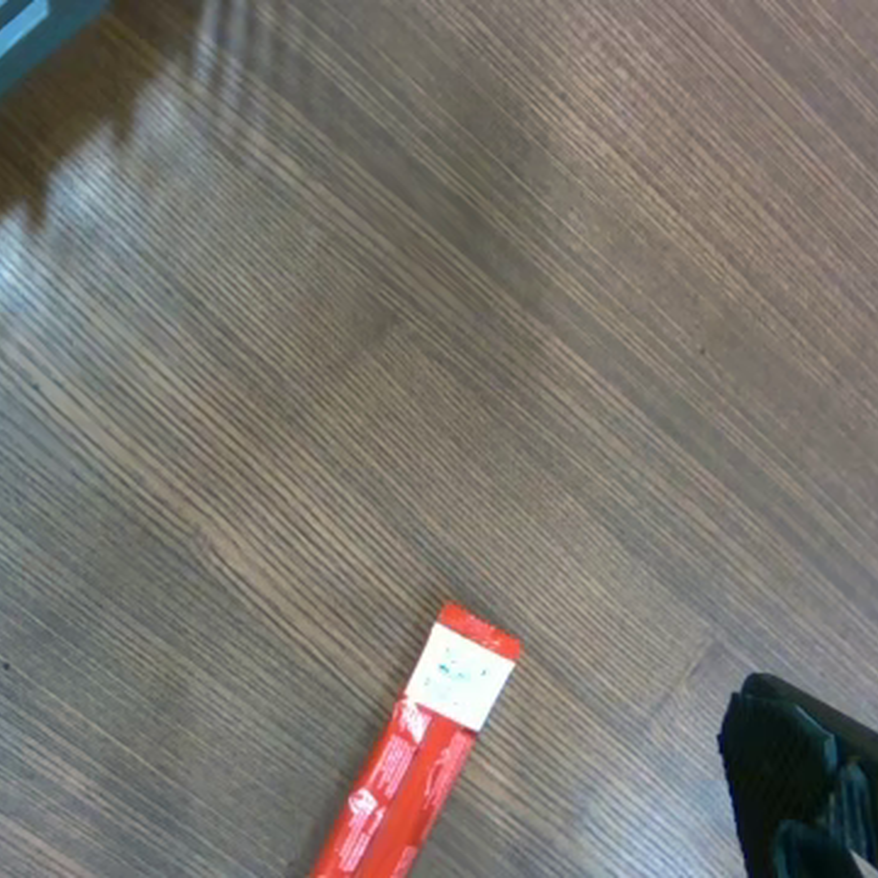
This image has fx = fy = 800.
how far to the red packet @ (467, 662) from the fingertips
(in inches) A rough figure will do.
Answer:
7
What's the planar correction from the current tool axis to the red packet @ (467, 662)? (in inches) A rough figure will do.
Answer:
right 2, down 4
